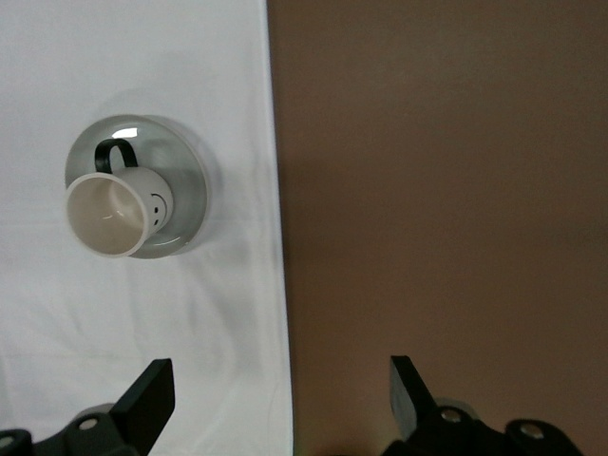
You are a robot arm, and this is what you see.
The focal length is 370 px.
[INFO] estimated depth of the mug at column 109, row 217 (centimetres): 47.9
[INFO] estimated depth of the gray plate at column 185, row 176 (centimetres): 46.1
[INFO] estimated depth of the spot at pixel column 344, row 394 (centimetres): 54.9
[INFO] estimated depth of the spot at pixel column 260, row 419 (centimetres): 57.4
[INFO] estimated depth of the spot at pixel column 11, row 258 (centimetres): 52.3
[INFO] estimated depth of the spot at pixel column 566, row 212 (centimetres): 44.8
